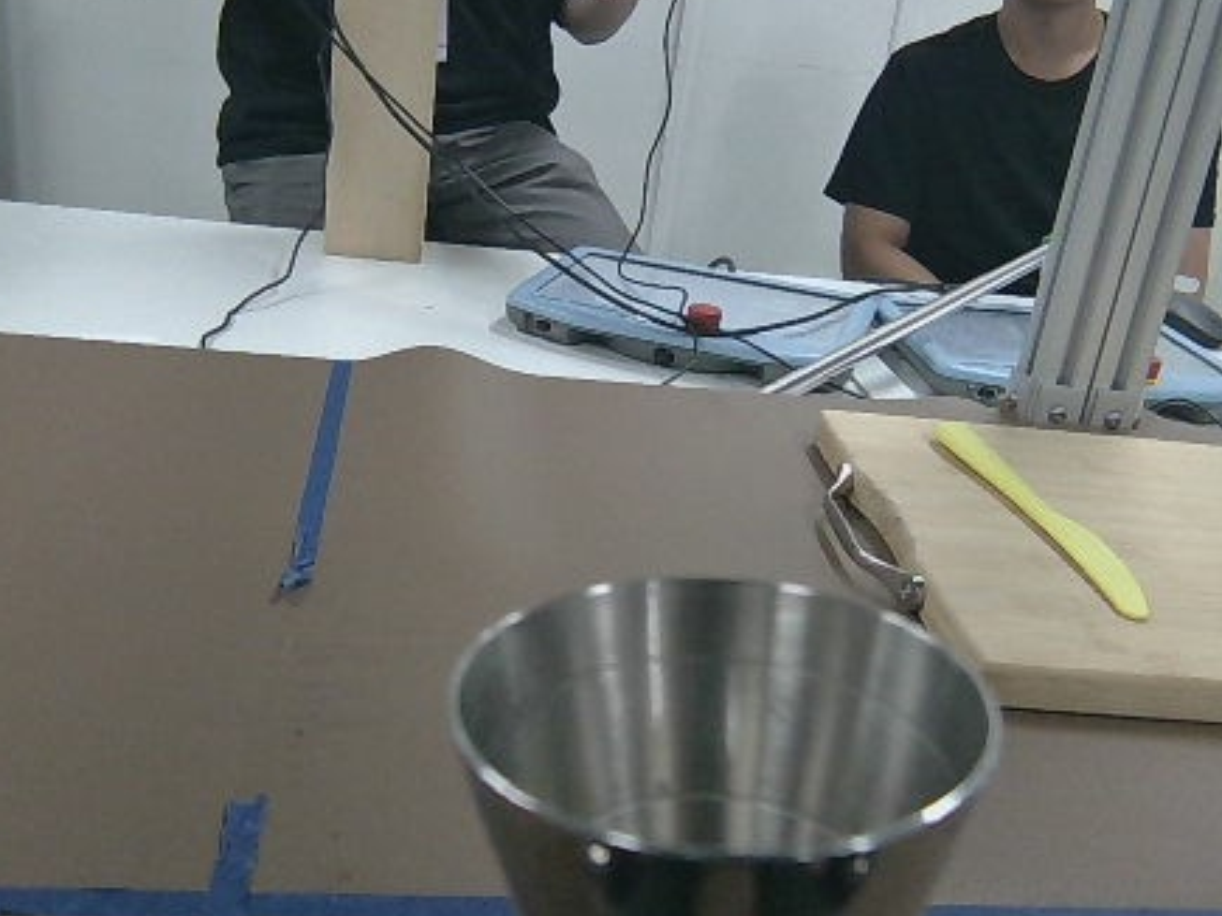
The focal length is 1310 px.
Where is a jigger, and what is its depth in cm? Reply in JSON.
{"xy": [726, 802], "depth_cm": 17.8}
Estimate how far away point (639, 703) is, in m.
0.179
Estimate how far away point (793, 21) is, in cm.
251.0
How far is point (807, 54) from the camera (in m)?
2.536
